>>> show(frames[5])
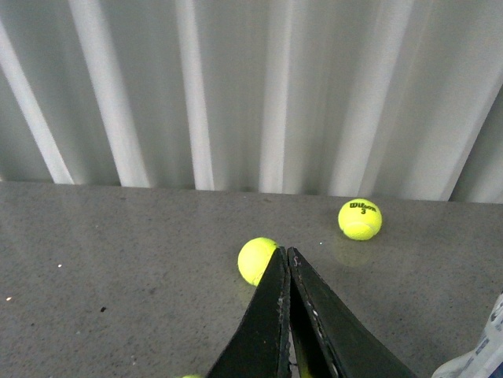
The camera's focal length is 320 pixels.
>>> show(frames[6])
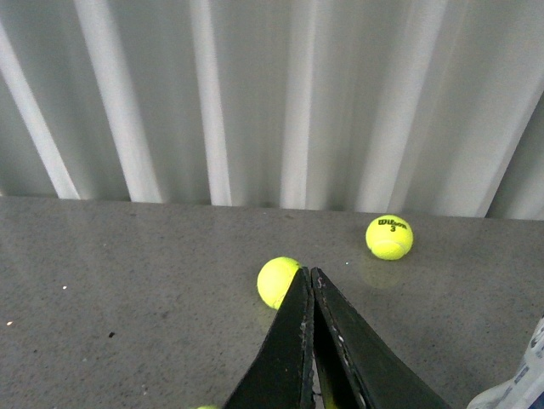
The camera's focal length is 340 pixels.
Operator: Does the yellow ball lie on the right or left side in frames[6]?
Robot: Right
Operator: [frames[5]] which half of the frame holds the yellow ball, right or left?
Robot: Right
